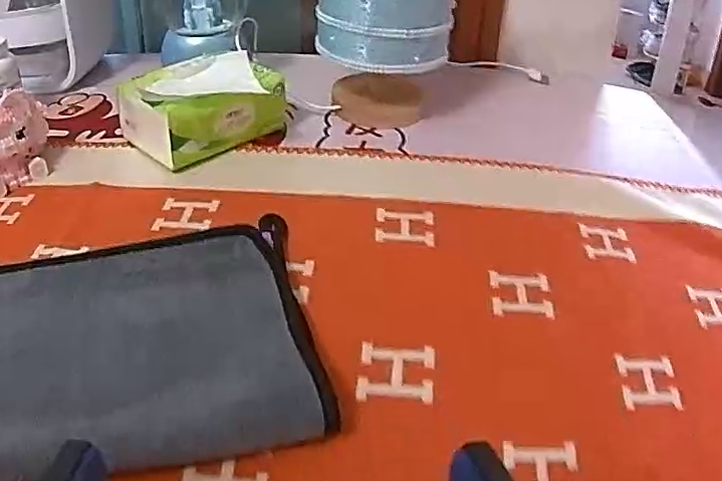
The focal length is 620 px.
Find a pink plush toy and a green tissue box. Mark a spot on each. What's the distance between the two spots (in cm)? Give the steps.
Pink plush toy: at (3, 134), depth ≈ 49.9 cm
Green tissue box: at (182, 130), depth ≈ 51.2 cm
Difference across the image ≈ 16.2 cm
Depth difference = 51.2 - 49.9 = 1.3 cm
Straight-line distance = sqrt(difference across the image^2 + depth difference^2) = sqrt(16.2^2 + 1.3^2) = 16.3 cm
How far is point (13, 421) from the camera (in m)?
0.323
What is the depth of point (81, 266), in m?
0.429
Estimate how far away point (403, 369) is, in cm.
36.9
